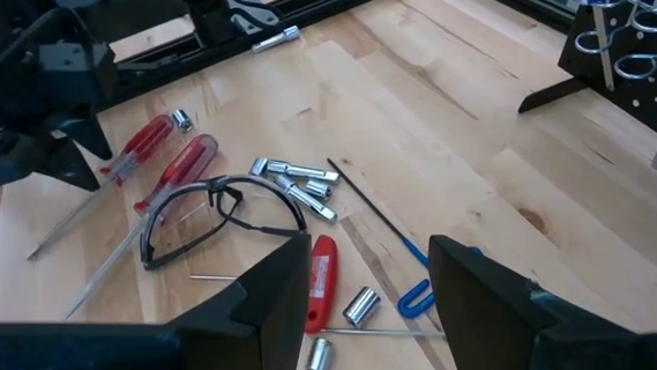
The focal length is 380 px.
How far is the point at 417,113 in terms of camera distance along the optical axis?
1.304ft

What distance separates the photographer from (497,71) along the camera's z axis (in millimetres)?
420

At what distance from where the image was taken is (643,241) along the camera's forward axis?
10.74 inches

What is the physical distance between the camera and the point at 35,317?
1.048 feet

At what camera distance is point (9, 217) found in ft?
1.309

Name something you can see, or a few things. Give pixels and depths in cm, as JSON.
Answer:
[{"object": "thin blue-tipped hex key", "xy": [412, 248], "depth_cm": 29.9}]

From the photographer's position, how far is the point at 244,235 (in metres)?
0.336

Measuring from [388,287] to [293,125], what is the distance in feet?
0.703

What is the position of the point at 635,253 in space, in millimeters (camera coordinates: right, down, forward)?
(227, 51, 268)

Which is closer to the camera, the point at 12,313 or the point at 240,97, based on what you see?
the point at 12,313

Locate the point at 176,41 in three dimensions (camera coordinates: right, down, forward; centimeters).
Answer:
(-22.2, -21.0, 54.4)

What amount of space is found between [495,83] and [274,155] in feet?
0.842

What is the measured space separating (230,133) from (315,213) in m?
0.161

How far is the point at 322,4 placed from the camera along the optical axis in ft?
1.814

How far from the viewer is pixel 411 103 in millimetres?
410

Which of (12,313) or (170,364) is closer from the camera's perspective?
(170,364)

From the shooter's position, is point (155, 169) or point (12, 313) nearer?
point (12, 313)

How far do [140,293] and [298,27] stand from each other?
41.3 cm
